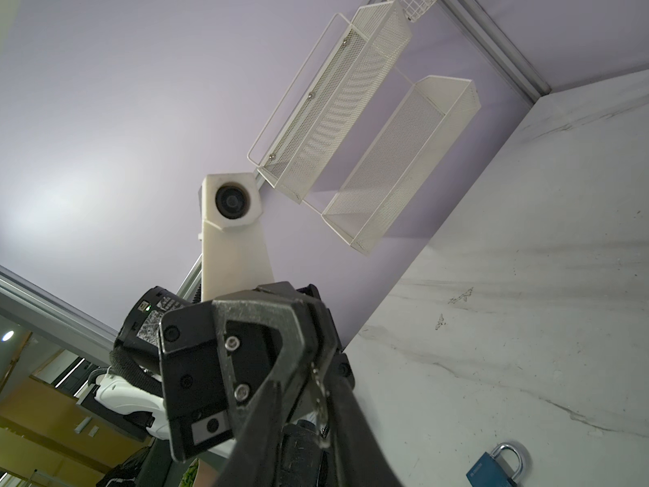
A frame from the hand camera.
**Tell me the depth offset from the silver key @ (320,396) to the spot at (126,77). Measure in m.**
0.41 m.

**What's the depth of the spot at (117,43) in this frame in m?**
0.48 m.

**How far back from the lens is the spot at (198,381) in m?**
0.14 m.

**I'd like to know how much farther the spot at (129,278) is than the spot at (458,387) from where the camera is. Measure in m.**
0.20 m.

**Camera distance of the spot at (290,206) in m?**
0.62 m.

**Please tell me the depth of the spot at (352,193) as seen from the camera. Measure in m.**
0.61 m.

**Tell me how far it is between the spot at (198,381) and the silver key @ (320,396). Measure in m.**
0.08 m.

